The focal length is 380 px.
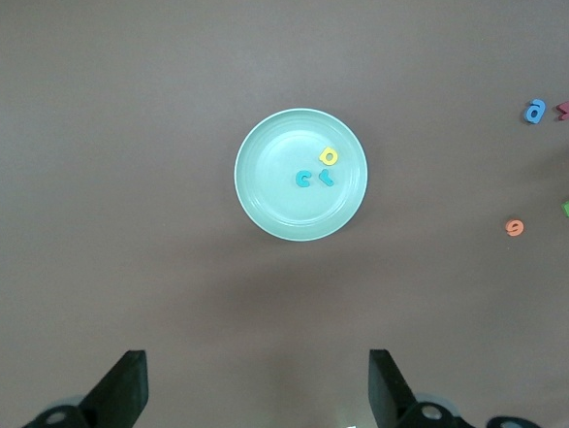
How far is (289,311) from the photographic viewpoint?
2.048 ft

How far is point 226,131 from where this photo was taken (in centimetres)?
56.6

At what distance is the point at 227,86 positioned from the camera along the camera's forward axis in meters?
0.55

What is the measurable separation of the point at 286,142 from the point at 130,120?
0.775 ft

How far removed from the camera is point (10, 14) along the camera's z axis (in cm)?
53.0

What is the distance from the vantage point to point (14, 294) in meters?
0.61

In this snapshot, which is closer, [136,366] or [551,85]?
[136,366]

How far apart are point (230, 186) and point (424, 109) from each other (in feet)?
1.04

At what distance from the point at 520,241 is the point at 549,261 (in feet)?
0.21

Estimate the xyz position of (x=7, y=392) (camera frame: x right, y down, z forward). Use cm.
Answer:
(-48.2, 31.0, 64.5)

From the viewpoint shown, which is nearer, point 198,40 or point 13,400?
point 198,40

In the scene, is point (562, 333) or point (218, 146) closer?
point (218, 146)

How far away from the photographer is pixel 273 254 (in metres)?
0.60

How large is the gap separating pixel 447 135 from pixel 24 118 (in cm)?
64.0

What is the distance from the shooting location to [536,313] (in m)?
0.63

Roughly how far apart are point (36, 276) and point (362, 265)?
531mm

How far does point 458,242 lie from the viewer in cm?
60.6

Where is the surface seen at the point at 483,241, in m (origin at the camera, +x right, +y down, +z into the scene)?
(0.322, 0.044, 0.607)

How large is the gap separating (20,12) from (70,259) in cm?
36.8

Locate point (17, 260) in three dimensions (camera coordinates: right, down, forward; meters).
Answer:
(-0.431, 0.075, 0.600)

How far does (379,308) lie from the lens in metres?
0.63

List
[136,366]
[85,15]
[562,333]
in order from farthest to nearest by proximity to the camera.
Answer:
[562,333] → [85,15] → [136,366]

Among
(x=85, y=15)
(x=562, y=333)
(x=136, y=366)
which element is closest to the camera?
(x=136, y=366)
